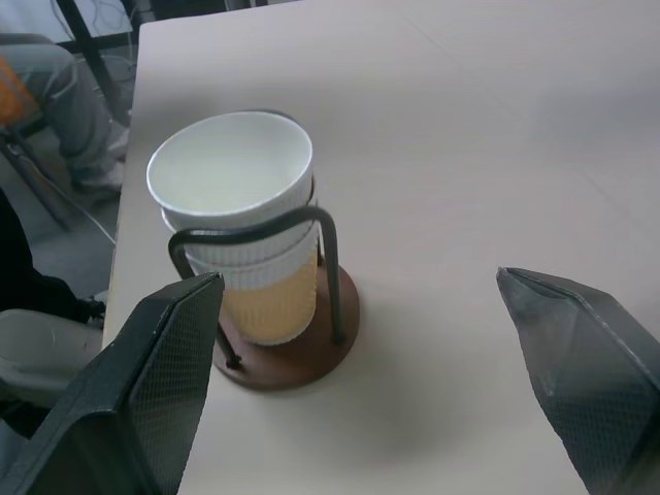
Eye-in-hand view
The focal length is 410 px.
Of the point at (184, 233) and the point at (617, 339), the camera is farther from the point at (184, 233).
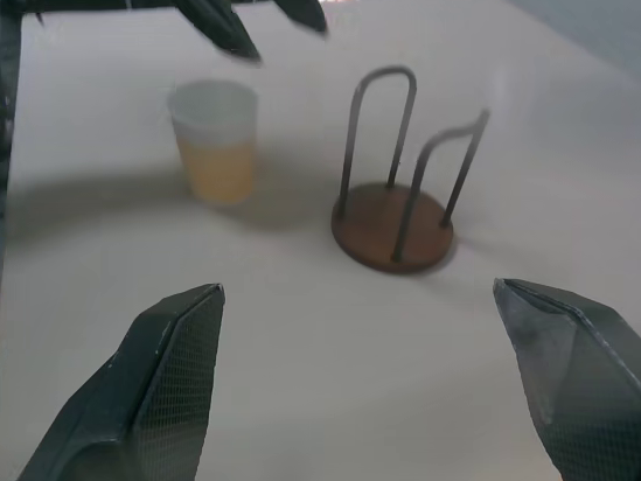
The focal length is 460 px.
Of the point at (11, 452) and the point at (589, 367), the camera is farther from the point at (11, 452).
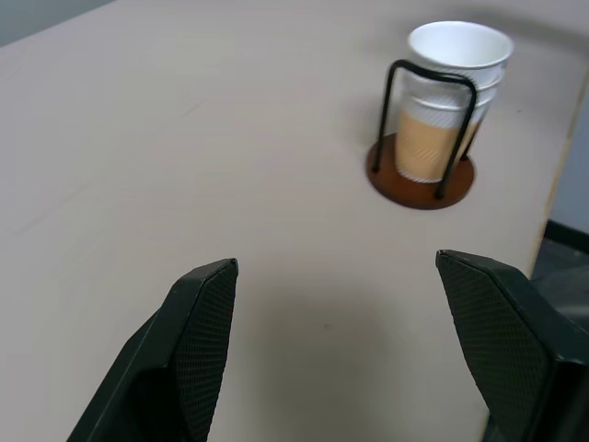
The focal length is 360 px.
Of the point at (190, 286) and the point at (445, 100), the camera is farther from the point at (445, 100).
